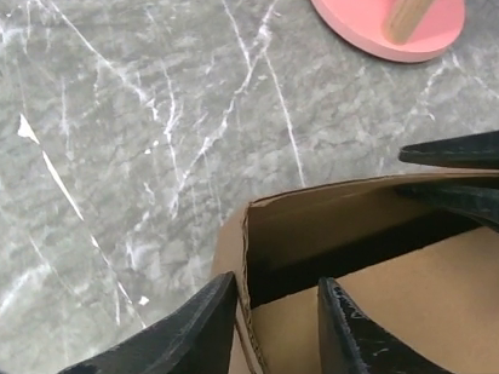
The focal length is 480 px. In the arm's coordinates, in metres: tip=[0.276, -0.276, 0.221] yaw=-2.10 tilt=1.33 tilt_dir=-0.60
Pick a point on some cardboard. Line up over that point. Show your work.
Cardboard: pixel (483, 308)
Where the gripper would land: (259, 307)
Gap right in the image ≈ 0.092 m
Gap up in the image ≈ 0.007 m
Image right, in the arm's axes = (cos(yaw), sin(yaw)) = (cos(-2.10), sin(-2.10)) = (-0.505, -0.863)
Image up, in the arm's axes = (-sin(yaw), cos(yaw)) = (0.863, -0.505)
Move = gap right · image right + gap up · image up = 0.092 · (-0.505, -0.863) + 0.007 · (0.863, -0.505) = (-0.040, -0.083) m
Target = tip + move = (0.276, -0.276) + (-0.040, -0.083) = (0.236, -0.359) m
Length of the move = √((-0.040)² + (-0.083)²) = 0.092 m
Lined up before the move (within 0.02 m)? 0.092 ≥ 0.02, so no
